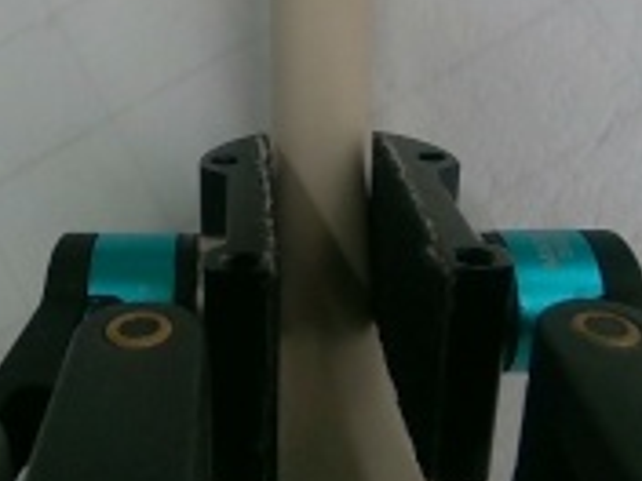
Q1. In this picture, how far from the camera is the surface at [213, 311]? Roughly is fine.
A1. About 7 centimetres

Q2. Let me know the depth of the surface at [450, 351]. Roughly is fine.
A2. About 7 centimetres

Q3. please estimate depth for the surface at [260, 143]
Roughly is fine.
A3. About 9 centimetres

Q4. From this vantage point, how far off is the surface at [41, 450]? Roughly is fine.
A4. About 5 centimetres

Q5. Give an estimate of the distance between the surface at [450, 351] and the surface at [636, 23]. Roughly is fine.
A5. About 7 centimetres

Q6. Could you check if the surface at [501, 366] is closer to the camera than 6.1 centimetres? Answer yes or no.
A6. No

